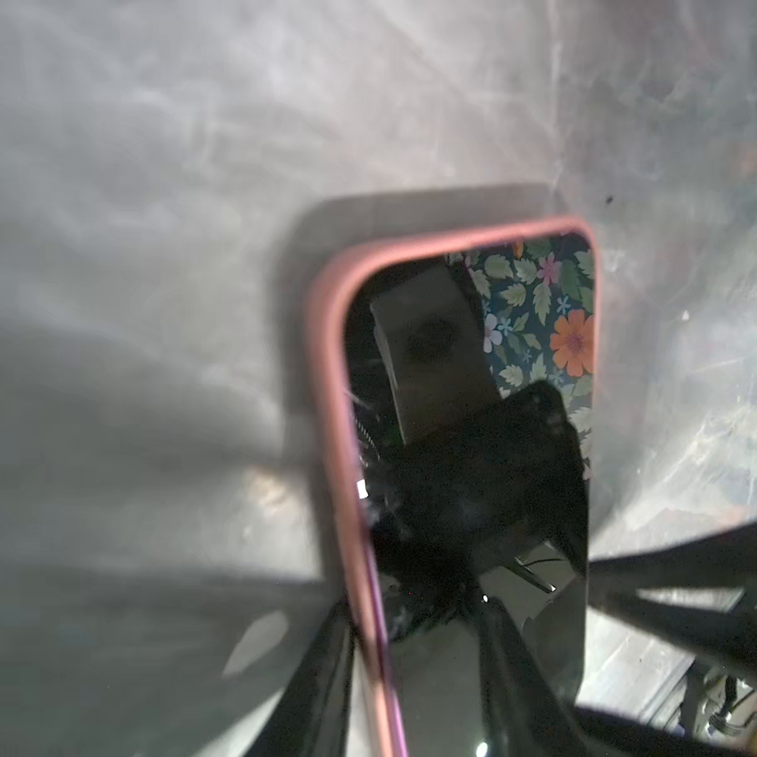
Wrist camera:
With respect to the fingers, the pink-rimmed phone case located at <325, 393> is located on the left.
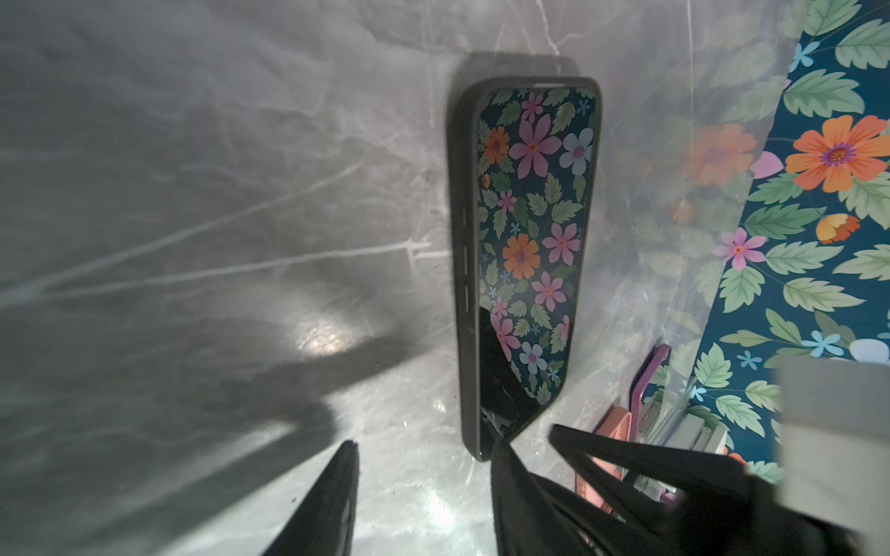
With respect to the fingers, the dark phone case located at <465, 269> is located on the right.
